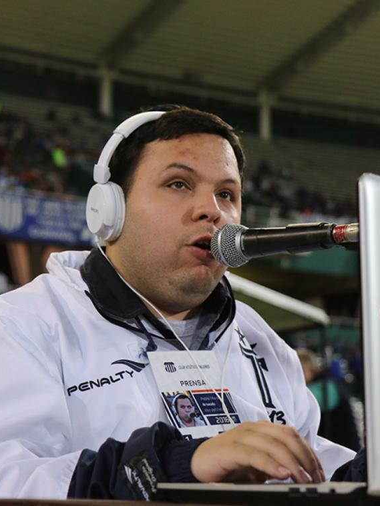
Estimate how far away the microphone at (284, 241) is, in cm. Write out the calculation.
Opposite edges: (209, 246), (358, 243)
Physical span across the view ≈ 20.5 cm
Apparent span = √((358 - 209)² + (246 - 243)²) = 149 px
Focal length ≈ 830 px
Depth = focal length · physical span / apparent span = 830 · 20.5 / 149 = 114.2 cm
